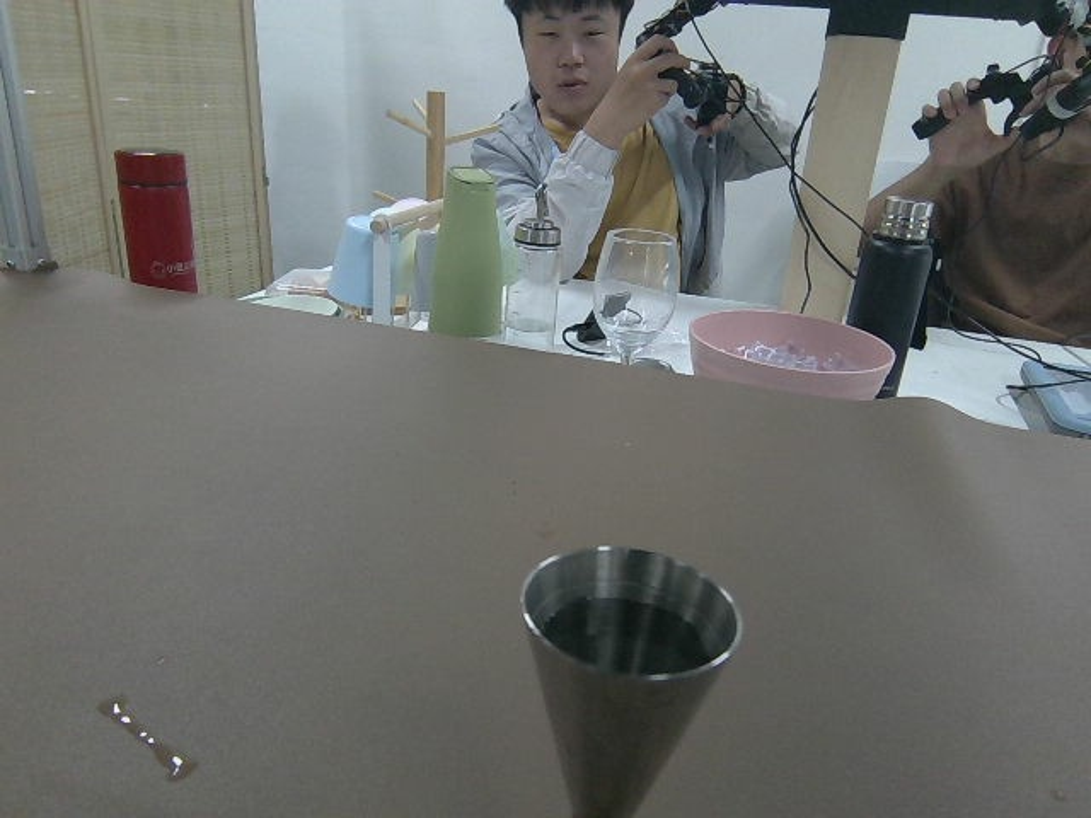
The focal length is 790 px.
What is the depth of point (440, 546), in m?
0.394
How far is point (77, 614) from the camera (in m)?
0.328
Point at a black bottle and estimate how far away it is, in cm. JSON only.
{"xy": [895, 259], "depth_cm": 83.2}
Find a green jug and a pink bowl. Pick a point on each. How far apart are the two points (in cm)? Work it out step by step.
Green jug: at (467, 280), depth ≈ 73.5 cm
Pink bowl: at (854, 384), depth ≈ 69.8 cm
Difference across the image ≈ 35.8 cm
Depth difference = 73.5 − 69.8 = 3.7 cm
Distance = √(difference across the image² + depth difference²) = √(35.8² + 3.7²) = 36.0 cm
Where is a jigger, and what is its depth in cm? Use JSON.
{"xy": [634, 631], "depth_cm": 18.9}
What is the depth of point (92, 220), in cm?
154.5
